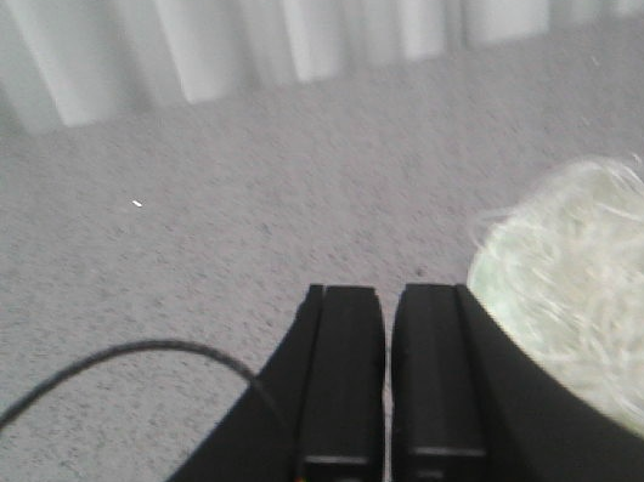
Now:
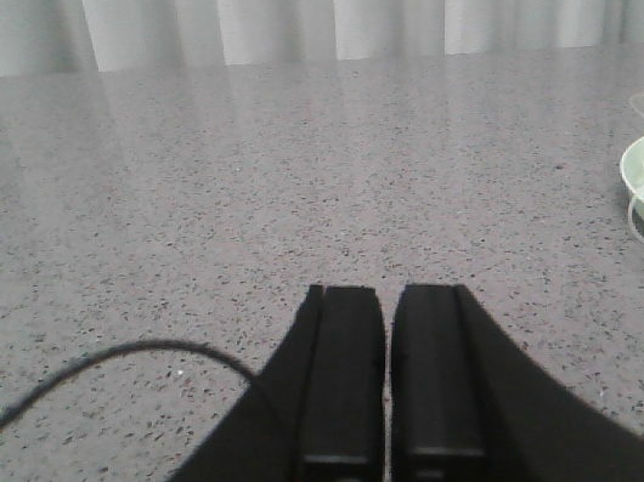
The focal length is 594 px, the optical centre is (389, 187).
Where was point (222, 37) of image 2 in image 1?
[56, 100]
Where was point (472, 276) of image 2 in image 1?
hidden
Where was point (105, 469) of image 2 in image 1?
out of view
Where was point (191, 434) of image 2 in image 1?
out of view
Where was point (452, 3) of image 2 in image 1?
[298, 33]
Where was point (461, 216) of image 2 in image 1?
hidden
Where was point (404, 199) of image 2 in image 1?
hidden
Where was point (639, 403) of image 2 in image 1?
out of view
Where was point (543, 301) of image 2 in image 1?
hidden
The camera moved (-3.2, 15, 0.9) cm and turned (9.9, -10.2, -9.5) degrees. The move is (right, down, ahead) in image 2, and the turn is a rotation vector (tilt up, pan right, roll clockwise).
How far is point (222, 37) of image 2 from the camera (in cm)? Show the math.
Same point in image 1: (56, 100)
Lens distortion: small
Without the rotation = (56, 100) rotated by (-9.9, 10.2, 9.5) degrees = (196, 165)
Shift in y = 165 - 37 = 128 px
Pixels from centre = 165 - 187 = -22 px
Depth = (focal length * move down - pixels from centre * move ahead) / shift = (594 * 15 - (-22) * 0.9) / 128 = (8910 - (-19.8)) / 128 = 8929.8 / 128 = 69.8 cm
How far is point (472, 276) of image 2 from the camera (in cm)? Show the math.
Same point in image 1: hidden, so can't triangulate
Depth ~ 27.4 cm
